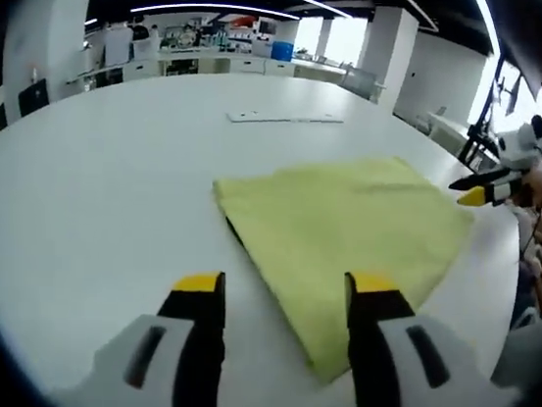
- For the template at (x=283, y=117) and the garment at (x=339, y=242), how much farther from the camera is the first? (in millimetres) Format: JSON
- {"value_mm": 237}
